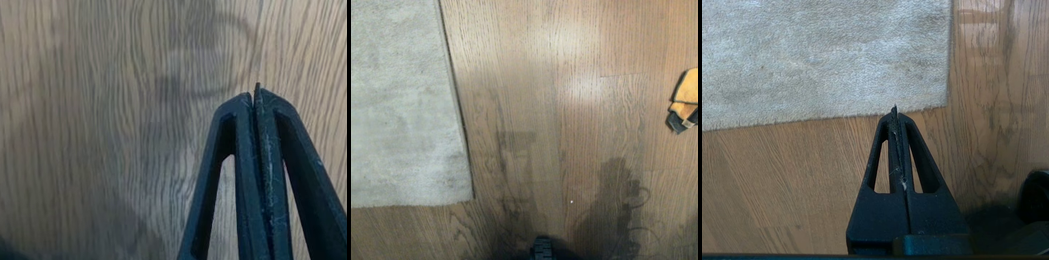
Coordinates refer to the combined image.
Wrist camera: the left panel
If I'm looking through this camera, how far away is point (290, 3)? Answer: Around 412 mm
If I'm looking through this camera, how far away is point (14, 119)? Answer: Around 479 mm
If I'm looking through this camera, how far away is point (55, 225)? Answer: Around 524 mm
If I'm looking through this camera, how far away is point (194, 23)? Answer: Around 427 mm
If I'm looking through this camera, how far away is point (54, 105)? Answer: Around 470 mm
